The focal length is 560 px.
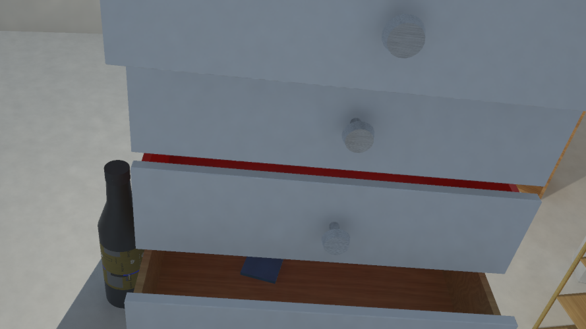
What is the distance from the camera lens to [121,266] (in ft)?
2.42

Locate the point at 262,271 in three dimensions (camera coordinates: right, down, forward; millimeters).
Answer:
(-39, 135, 701)

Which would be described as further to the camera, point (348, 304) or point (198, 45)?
point (348, 304)

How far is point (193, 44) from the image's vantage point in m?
0.37

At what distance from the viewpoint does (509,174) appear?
0.52m

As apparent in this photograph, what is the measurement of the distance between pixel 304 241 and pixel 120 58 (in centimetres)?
26.7

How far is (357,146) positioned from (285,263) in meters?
0.30

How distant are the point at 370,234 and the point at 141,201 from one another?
224 millimetres

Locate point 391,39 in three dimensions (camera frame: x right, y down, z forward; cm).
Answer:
(6.1, -7.8, 34.5)

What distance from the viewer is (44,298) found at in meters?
1.90

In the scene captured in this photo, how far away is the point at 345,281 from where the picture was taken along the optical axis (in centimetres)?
71.1

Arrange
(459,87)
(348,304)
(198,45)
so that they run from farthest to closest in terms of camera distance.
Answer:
1. (348,304)
2. (459,87)
3. (198,45)

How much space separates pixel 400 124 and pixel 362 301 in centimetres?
29.0

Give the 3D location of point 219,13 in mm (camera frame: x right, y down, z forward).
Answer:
(-48, -98, 362)

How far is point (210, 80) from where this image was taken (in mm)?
454

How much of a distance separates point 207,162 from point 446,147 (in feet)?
1.00

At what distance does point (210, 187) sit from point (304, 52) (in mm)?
185

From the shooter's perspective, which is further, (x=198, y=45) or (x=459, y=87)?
(x=459, y=87)

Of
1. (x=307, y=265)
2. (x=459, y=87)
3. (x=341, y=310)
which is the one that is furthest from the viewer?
(x=307, y=265)

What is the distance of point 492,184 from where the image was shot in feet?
2.03

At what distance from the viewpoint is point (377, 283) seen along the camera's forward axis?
2.344 ft

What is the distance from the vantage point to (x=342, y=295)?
693mm

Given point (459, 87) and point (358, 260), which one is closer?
point (459, 87)
